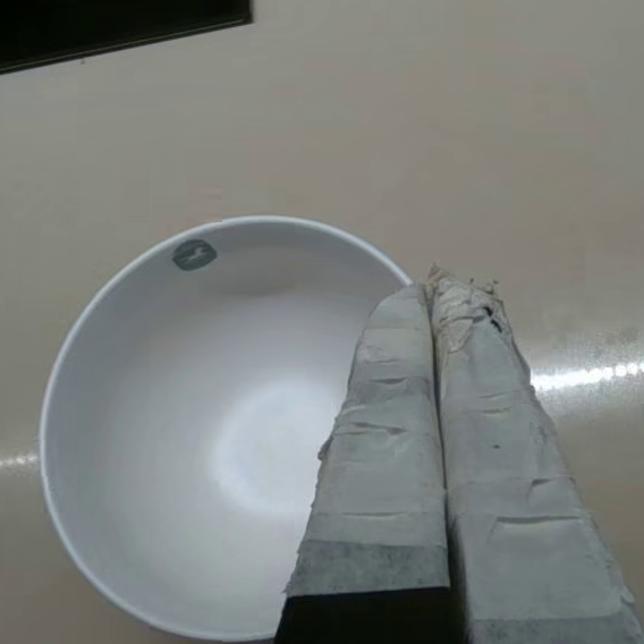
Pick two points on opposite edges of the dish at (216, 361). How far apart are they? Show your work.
True size ≈ 11.4 cm
Edges: (121, 609), (272, 217)
Size in the image = √((272 - 121)² + (609 - 217)²) = 420 px
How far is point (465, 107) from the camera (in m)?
0.291
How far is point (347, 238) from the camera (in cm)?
21.0
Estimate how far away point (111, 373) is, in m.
0.223
